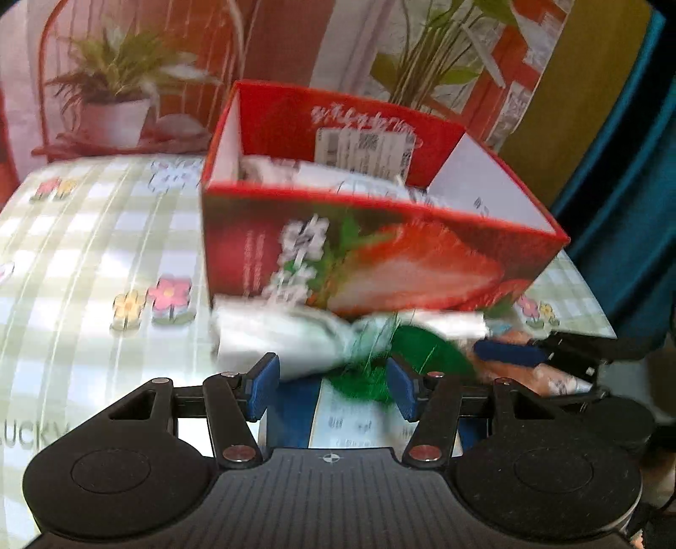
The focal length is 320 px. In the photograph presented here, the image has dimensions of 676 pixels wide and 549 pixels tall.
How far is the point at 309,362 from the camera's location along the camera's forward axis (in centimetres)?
18.7

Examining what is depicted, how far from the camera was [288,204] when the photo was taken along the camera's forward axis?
16.1cm

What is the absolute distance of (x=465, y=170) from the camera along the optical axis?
0.361 metres

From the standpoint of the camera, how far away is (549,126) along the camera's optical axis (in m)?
0.490

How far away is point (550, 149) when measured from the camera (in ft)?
1.759

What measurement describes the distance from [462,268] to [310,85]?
15.09 inches

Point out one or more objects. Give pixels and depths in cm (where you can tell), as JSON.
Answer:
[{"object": "white soft pack", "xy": [287, 334], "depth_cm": 17.7}, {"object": "orange soft pack", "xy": [554, 376]}, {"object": "flowered green-check tablecloth", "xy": [106, 254], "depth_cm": 24.7}, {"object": "open red strawberry box", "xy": [380, 262], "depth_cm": 20.9}, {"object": "blue-and-white pouch", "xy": [338, 410], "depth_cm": 21.0}, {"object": "teal curtain", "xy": [634, 211]}]

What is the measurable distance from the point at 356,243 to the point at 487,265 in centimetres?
11.7

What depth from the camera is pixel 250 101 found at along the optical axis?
295 millimetres

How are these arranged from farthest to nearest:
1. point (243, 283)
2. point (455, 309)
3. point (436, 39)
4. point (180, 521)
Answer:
point (436, 39) → point (455, 309) → point (243, 283) → point (180, 521)

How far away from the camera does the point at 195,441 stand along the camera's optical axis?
0.565ft

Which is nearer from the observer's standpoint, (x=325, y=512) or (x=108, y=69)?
(x=325, y=512)

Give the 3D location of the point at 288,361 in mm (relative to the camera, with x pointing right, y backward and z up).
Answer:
(-25, -180, -46)

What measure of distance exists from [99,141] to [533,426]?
62.1cm

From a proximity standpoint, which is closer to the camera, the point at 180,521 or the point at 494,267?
the point at 180,521

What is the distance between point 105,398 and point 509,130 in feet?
2.238

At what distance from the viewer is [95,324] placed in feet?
0.662

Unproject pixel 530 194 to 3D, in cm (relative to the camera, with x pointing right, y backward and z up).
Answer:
(20.0, -26.6, 8.8)
